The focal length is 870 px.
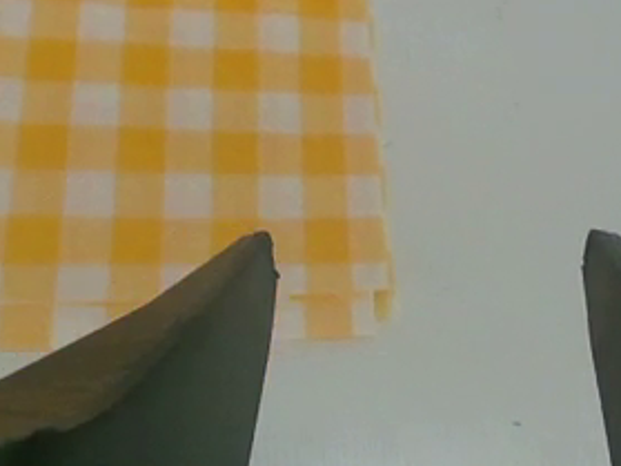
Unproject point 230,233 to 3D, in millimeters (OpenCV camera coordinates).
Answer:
(-42, -1, 483)

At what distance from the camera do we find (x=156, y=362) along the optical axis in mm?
93

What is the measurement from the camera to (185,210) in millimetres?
484

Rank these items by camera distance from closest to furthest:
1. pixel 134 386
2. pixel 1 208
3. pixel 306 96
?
pixel 134 386
pixel 1 208
pixel 306 96

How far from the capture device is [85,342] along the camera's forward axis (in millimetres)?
101

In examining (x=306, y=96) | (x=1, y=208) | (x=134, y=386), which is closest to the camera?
(x=134, y=386)

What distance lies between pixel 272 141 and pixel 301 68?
52mm

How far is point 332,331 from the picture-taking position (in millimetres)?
475

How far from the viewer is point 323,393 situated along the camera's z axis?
18.40 inches

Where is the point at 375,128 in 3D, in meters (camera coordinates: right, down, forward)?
(0.039, -0.063, 0.516)

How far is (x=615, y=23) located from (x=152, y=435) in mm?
559

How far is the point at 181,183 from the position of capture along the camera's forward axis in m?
0.488

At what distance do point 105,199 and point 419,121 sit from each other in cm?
18.6

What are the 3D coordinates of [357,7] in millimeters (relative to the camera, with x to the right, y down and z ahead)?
(30, -142, 541)

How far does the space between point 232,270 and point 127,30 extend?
41.7 cm

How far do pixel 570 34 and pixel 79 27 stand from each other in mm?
312

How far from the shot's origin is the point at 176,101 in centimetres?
50.3

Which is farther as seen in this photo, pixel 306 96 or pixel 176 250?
pixel 306 96

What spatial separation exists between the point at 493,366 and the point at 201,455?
39.7 centimetres

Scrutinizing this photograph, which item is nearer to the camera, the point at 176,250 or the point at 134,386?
the point at 134,386

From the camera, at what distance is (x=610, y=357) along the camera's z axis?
0.411 ft

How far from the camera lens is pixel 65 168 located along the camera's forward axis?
482 millimetres
